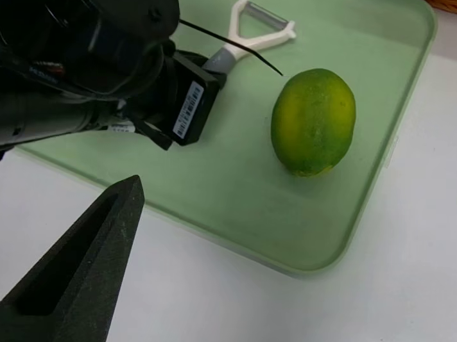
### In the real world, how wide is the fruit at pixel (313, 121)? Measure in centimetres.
approximately 6.2 cm

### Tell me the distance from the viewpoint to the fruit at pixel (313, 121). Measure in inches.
approximately 11.5 in

